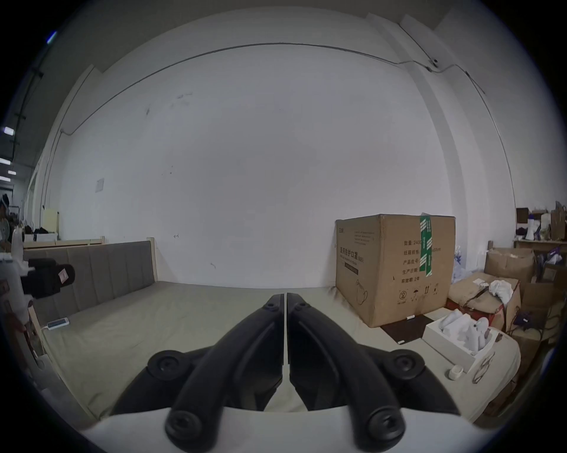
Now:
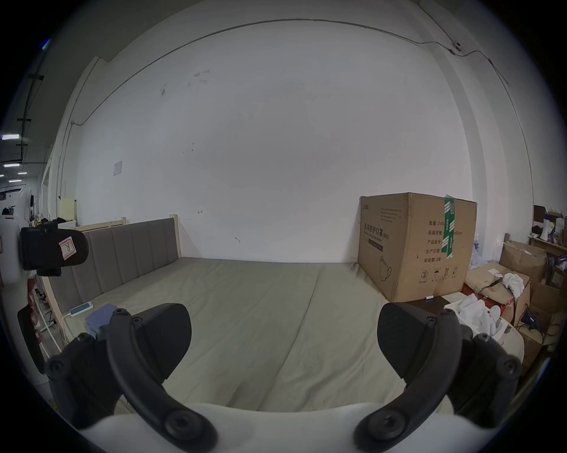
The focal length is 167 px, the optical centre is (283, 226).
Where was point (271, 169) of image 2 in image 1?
[247, 194]
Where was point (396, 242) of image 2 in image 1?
[371, 265]
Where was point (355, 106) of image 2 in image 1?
[331, 129]
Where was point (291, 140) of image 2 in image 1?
[267, 165]
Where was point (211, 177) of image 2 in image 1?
[188, 201]
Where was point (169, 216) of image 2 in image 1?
[145, 238]
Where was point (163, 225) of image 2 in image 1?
[140, 247]
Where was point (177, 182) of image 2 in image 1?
[155, 204]
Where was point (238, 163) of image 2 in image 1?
[214, 188]
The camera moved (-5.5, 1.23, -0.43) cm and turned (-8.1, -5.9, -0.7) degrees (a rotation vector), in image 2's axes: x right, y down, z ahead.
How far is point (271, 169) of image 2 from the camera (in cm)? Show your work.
Same point in image 1: (247, 194)
Lens distortion: small
With the camera's turn undone = (247, 194) rotated by (8.1, 5.9, 0.7) degrees = (264, 169)
Parallax in x = 264 - 271 = -7 px, too small to triangulate
Depth ≈ 117.7 cm
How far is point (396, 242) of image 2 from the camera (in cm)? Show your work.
Same point in image 1: (371, 265)
Lens distortion: too large to triangulate
Depth ≈ 64.1 cm
